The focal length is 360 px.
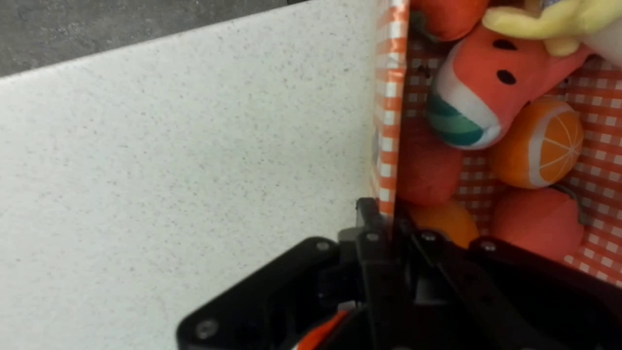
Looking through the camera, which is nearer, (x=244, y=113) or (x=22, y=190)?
(x=244, y=113)

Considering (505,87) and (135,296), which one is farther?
(135,296)

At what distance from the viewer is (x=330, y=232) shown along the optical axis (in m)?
0.301

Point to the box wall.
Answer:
[389,117]

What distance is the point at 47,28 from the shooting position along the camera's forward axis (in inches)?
45.08

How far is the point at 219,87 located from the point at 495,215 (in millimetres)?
213

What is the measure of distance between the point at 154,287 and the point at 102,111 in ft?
0.527

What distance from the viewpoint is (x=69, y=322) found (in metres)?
0.341

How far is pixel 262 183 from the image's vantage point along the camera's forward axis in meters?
0.288

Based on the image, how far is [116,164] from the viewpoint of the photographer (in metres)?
0.286

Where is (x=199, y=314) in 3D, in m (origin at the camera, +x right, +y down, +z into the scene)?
(-0.028, 0.035, 0.090)

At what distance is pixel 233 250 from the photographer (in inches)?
12.20

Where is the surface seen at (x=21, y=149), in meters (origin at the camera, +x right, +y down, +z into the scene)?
(-0.232, -0.021, 0.285)

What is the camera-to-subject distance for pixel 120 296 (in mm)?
329

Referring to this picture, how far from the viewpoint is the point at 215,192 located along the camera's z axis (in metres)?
0.292

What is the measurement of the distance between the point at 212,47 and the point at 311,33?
0.071 metres

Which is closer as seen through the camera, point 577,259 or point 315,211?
point 577,259

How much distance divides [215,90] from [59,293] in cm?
24.7
